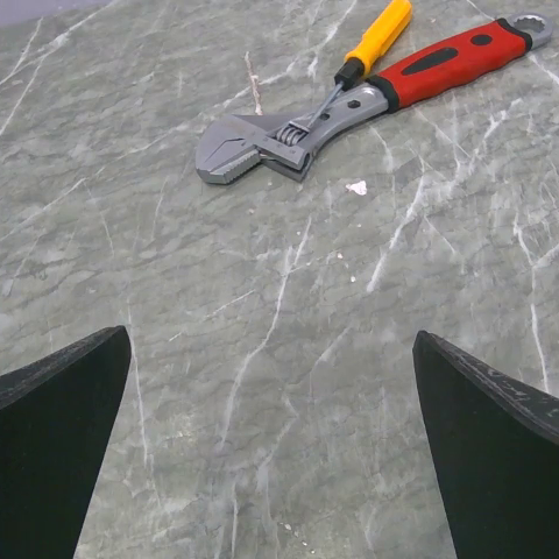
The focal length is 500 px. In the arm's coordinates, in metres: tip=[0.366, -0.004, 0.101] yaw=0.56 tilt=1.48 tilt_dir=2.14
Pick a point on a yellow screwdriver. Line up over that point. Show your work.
Yellow screwdriver: at (388, 26)
Going straight down, the gripper lands at: (302, 434)
Error right in the image ≈ 0.063 m
Error up in the image ≈ 0.270 m
Image right, in the arm's axes = (cos(yaw), sin(yaw)) = (cos(0.56), sin(0.56)) = (0.847, 0.531)
Image up, in the arm's axes = (-sin(yaw), cos(yaw)) = (-0.531, 0.847)
Move = error right × image right + error up × image up = 0.063 × (0.847, 0.531) + 0.270 × (-0.531, 0.847) = (-0.090, 0.262) m
Target = tip + move = (0.366, -0.004) + (-0.090, 0.262) = (0.276, 0.258) m
Distance to move = √((-0.090)² + 0.262²) = 0.277 m
Already lined up (within 0.02 m)? 0.277 ≥ 0.02, so no
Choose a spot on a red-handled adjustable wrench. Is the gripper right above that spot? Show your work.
Red-handled adjustable wrench: at (245, 140)
Going straight down, the gripper lands at: (302, 434)
Error right in the image ≈ -0.031 m
Error up in the image ≈ 0.169 m
Image right, in the arm's axes = (cos(yaw), sin(yaw)) = (cos(0.56), sin(0.56)) = (0.847, 0.531)
Image up, in the arm's axes = (-sin(yaw), cos(yaw)) = (-0.531, 0.847)
Move = error right × image right + error up × image up = -0.031 × (0.847, 0.531) + 0.169 × (-0.531, 0.847) = (-0.116, 0.127) m
Target = tip + move = (0.366, -0.004) + (-0.116, 0.127) = (0.250, 0.123) m
Distance to move = √((-0.116)² + 0.127²) = 0.172 m
Lined up (within 0.02 m)? 0.172 ≥ 0.02, so no
